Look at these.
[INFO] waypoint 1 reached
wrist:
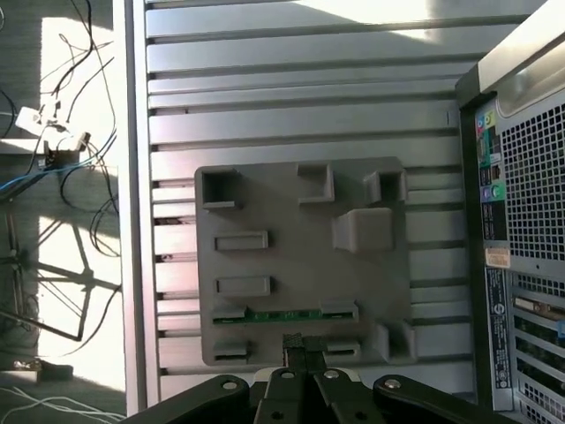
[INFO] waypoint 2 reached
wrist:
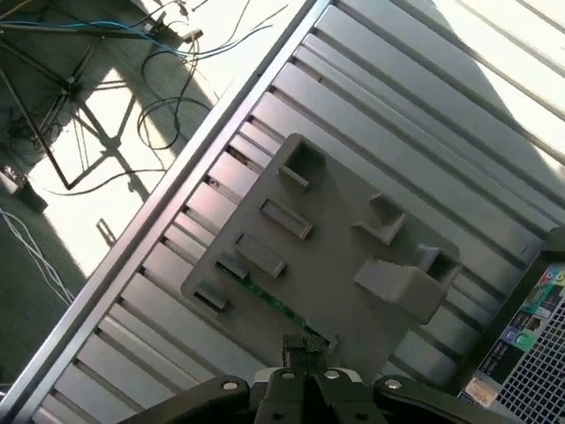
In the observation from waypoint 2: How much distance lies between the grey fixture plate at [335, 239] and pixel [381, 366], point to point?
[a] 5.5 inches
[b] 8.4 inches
a
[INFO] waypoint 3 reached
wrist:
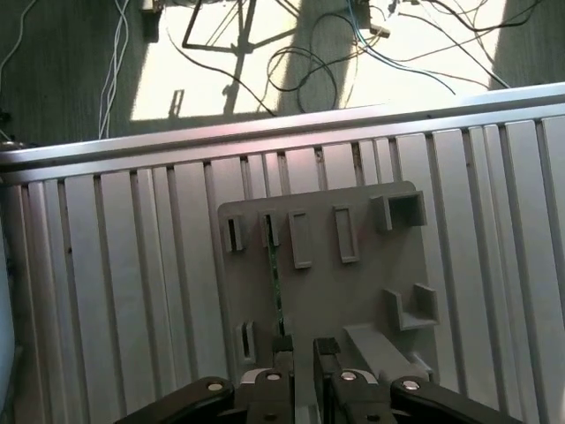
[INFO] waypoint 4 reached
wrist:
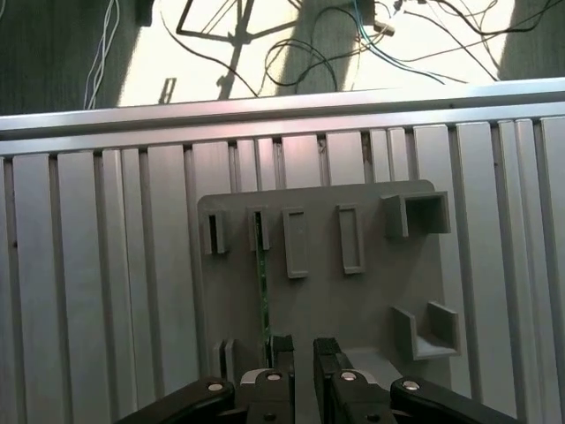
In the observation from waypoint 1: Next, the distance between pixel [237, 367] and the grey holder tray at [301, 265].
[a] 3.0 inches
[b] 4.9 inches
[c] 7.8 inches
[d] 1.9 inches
b
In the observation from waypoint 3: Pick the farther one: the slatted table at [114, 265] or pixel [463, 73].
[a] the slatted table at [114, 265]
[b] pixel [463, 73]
b
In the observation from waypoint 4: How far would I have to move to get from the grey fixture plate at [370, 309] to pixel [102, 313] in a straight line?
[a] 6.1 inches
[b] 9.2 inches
b
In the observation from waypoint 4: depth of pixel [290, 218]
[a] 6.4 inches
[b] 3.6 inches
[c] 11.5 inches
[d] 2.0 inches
c
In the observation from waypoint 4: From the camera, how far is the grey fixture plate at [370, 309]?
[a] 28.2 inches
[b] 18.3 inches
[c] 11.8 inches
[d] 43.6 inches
c
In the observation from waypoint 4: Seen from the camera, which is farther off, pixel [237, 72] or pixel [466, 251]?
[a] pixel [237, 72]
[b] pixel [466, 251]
a
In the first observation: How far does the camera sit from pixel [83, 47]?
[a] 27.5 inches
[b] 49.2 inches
b
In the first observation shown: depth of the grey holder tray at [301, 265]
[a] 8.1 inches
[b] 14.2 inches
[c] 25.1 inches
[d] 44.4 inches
b
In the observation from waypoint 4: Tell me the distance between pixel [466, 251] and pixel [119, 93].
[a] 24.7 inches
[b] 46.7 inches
b
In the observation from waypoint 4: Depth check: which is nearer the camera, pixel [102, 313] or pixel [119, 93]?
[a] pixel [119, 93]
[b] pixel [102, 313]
b
